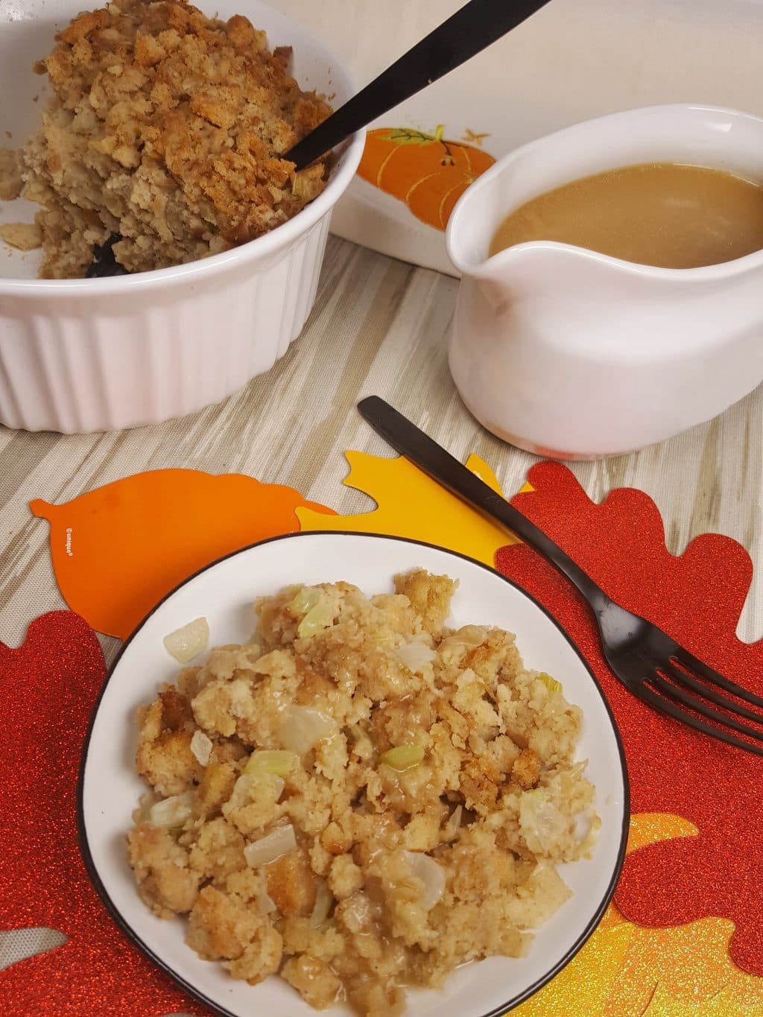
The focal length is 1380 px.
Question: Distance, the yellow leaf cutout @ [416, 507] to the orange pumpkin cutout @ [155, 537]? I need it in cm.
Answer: 7.9 cm

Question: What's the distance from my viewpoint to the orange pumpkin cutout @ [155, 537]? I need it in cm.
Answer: 40.0 cm

